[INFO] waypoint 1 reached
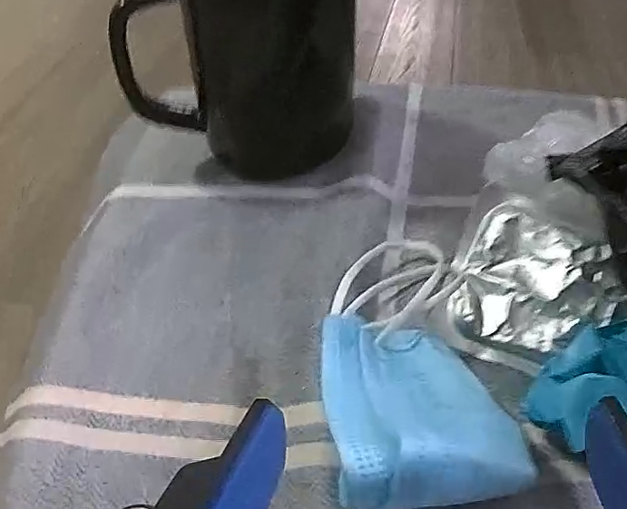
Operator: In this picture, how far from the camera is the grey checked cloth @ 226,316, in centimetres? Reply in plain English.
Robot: It's roughly 22 cm from the lens.
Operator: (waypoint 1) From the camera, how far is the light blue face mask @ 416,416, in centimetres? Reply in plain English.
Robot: That's 14 cm.
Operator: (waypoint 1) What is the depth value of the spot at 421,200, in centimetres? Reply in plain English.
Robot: It's 26 cm away.
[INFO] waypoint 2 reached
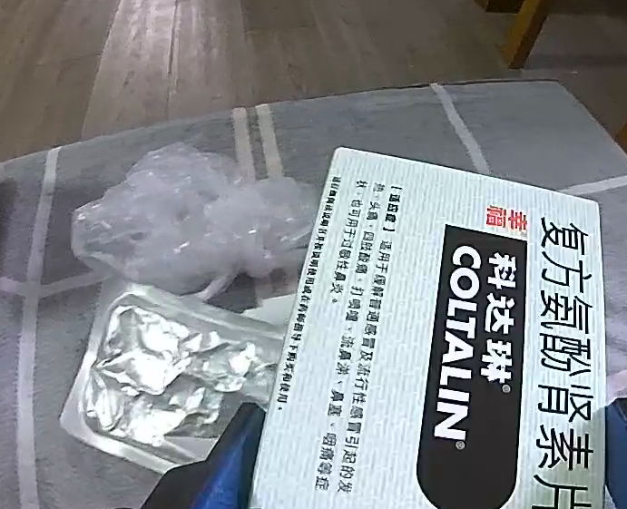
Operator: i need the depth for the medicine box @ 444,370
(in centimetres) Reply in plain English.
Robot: It's 11 cm away.
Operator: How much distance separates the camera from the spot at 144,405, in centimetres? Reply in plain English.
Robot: I'd say 20 cm.
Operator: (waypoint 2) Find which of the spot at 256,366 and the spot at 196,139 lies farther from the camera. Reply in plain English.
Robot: The spot at 196,139 is more distant.
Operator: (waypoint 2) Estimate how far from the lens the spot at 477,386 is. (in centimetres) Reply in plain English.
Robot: I'd say 10 cm.
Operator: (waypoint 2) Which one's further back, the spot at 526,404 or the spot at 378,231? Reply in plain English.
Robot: Looks like the spot at 378,231.
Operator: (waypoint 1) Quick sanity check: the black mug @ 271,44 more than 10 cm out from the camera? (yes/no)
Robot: Yes.
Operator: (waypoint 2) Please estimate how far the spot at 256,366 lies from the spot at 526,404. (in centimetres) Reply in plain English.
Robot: Around 12 cm.
